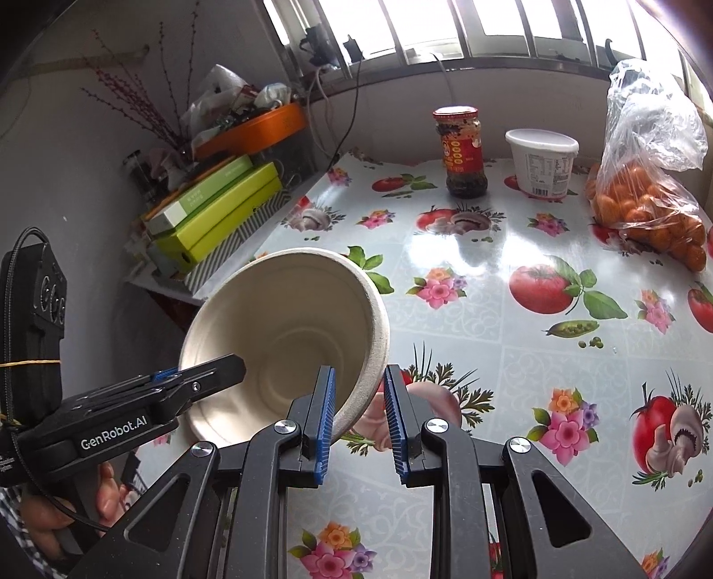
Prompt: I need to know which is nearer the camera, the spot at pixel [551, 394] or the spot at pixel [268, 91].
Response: the spot at pixel [551, 394]

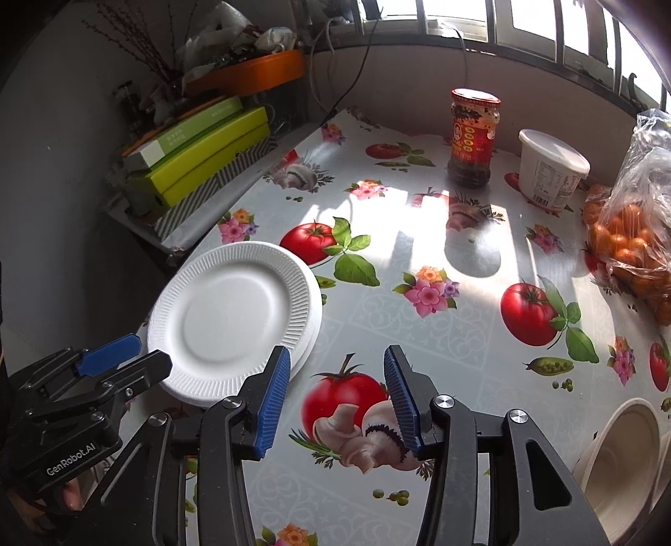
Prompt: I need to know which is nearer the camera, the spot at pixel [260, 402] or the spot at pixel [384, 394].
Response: the spot at pixel [260, 402]

